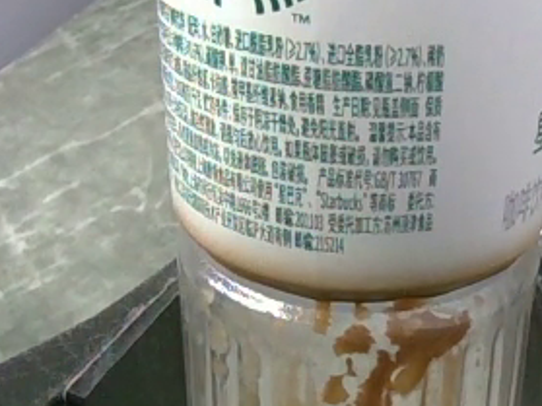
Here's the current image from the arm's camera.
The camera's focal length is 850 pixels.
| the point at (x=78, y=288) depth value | 507 mm |
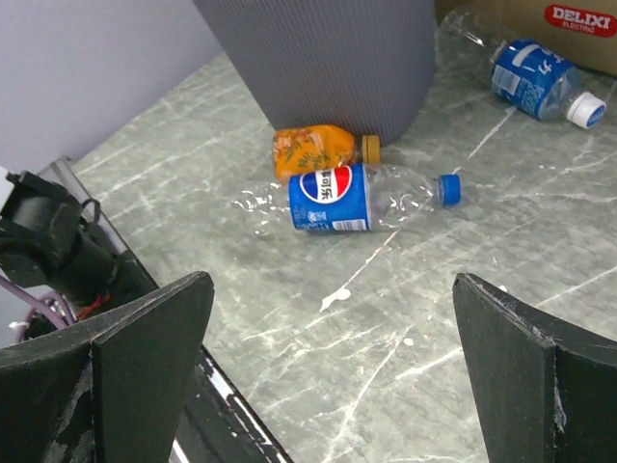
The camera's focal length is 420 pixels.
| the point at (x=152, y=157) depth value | 635 mm |
